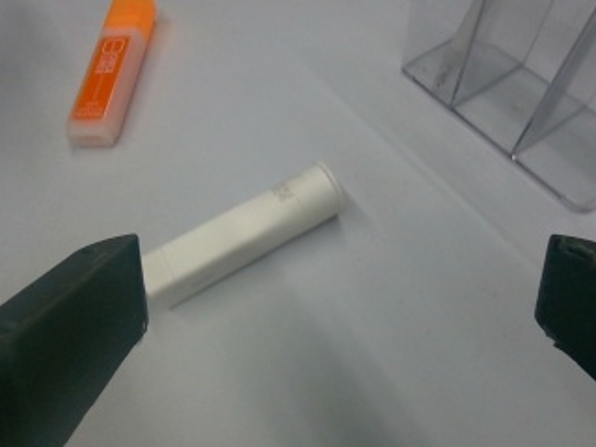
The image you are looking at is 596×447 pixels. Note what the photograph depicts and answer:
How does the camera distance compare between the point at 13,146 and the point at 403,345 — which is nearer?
the point at 403,345

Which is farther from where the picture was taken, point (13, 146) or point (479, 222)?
point (13, 146)

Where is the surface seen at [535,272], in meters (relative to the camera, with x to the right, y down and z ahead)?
(0.101, 0.021, 0.170)

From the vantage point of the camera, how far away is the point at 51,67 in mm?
262

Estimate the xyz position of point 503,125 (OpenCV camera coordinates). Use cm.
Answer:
(10.5, -5.0, 20.3)

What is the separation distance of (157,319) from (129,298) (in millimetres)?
98

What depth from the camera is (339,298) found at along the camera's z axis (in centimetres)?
17.1

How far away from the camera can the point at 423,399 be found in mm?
150

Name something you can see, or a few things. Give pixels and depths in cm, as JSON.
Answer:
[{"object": "stick", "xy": [246, 231], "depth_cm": 16.7}]

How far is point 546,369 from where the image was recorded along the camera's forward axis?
0.15 m

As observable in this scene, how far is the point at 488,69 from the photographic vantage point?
0.20 metres

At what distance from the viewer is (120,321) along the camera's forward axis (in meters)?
0.08

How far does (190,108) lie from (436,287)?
0.541 ft

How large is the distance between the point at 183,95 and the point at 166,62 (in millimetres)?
34

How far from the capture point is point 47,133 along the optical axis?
9.17 inches

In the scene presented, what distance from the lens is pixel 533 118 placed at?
0.17m

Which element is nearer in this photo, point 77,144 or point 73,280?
point 73,280

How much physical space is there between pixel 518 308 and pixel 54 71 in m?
0.29
